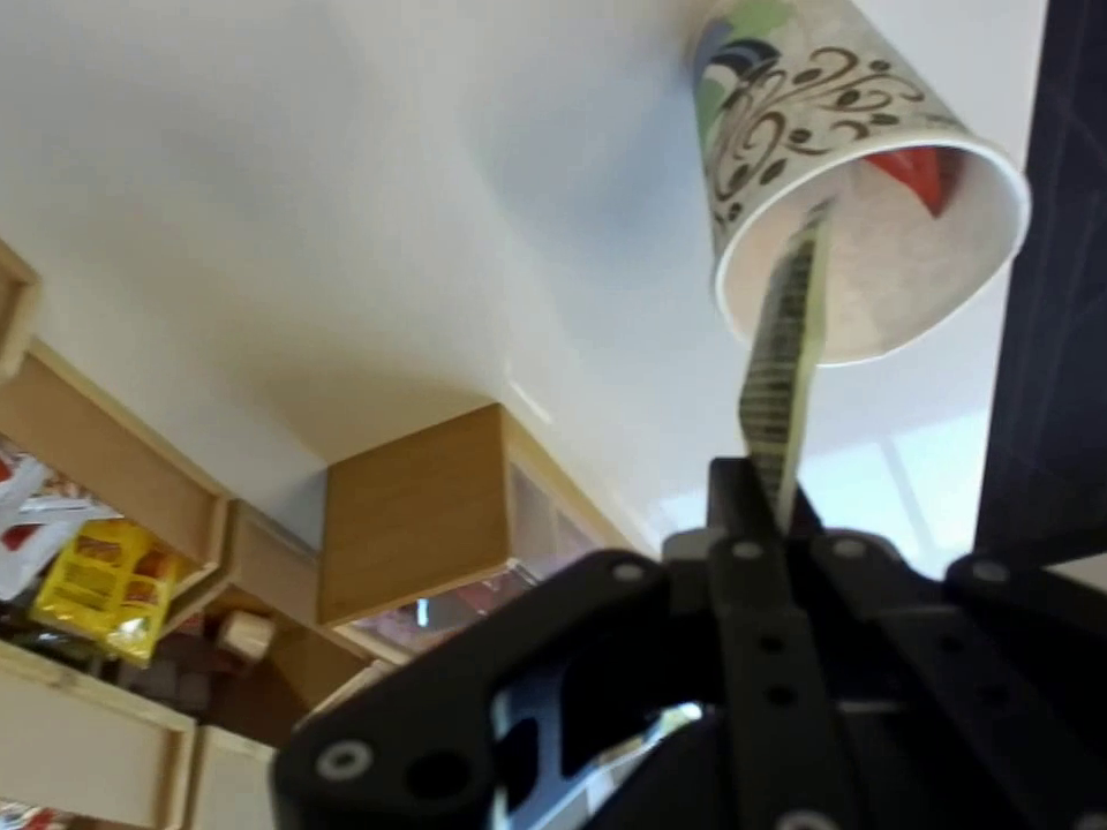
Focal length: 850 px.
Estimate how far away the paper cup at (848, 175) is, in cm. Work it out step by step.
True span: about 7.8 cm
Edge pixels: (707, 190), (1008, 159)
Span in the image = sqrt((1008 - 707)^2 + (190 - 159)^2) = 303 px
Distance from the camera = focal length * true span / span in the image = 850 * 7.8 / 303 = 21.9 cm
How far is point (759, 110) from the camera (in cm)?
24.0
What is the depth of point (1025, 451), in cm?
225.5
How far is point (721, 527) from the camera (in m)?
0.139
